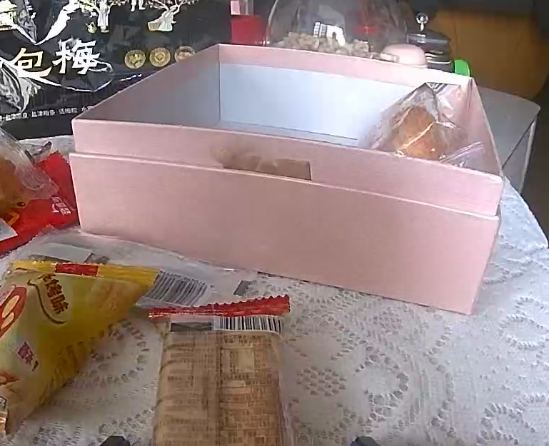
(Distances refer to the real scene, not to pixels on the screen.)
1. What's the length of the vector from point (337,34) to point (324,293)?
81.5 centimetres
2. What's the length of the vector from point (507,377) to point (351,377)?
6.6 centimetres
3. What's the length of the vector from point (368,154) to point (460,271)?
6.4 centimetres
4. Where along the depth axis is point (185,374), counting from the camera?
16.1 centimetres
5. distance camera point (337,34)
95.1 centimetres
